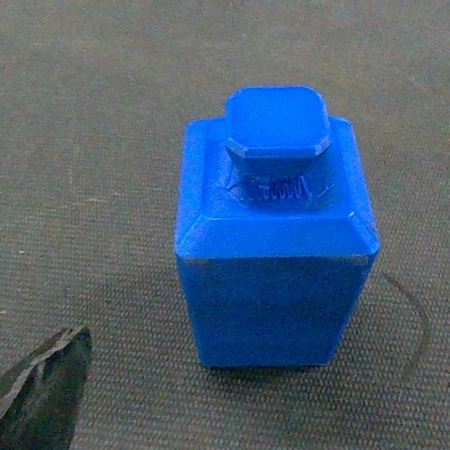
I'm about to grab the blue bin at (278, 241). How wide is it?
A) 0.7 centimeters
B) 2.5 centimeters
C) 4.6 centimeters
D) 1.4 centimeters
C)
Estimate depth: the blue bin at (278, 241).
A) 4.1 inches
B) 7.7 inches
A)
